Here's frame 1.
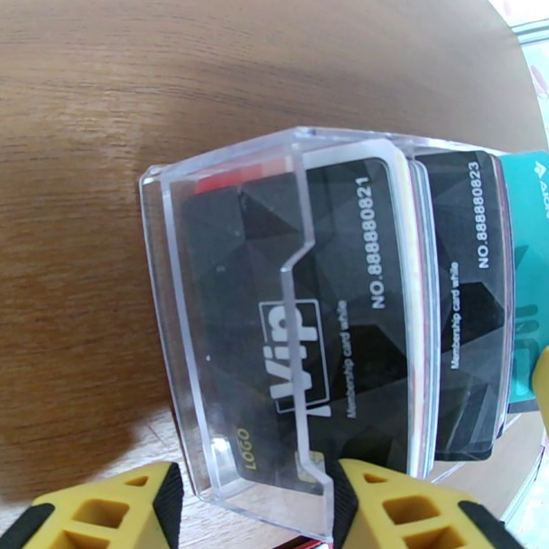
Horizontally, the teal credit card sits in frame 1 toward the right.
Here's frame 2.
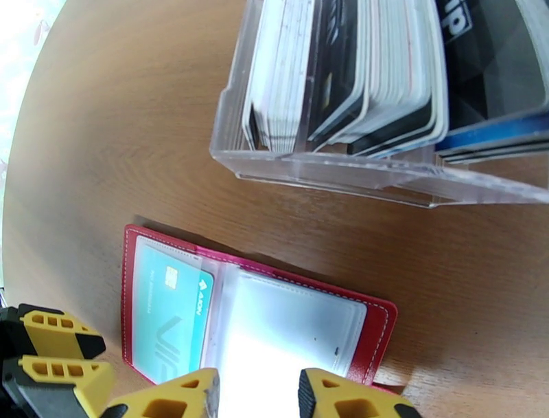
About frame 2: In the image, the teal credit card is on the left.
